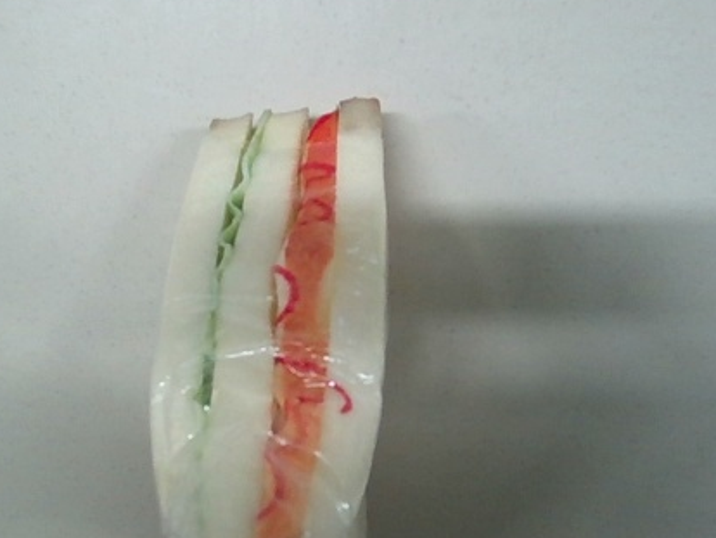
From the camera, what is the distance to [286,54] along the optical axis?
0.20 metres

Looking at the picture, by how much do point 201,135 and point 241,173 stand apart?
0.131ft

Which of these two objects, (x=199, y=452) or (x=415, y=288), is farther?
(x=415, y=288)

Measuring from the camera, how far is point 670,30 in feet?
0.63

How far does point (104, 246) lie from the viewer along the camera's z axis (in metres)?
0.21

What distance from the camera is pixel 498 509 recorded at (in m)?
0.23

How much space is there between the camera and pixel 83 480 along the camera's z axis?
232 mm

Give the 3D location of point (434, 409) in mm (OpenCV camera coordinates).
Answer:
(25, 46, 219)

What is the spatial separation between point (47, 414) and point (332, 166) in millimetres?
141

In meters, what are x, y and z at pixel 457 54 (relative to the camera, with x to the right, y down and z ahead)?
(0.027, -0.060, 0.195)

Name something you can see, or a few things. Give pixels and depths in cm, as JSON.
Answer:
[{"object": "sandwich", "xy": [270, 358], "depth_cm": 13.6}, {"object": "tray", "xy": [620, 99], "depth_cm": 19.6}]

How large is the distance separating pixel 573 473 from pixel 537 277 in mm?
69

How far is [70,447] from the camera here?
0.753 feet

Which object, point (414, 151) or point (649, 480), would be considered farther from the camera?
point (649, 480)

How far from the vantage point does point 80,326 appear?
218 millimetres

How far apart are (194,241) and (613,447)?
152mm

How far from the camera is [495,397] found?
218 millimetres

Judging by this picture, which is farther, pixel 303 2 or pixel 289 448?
pixel 303 2
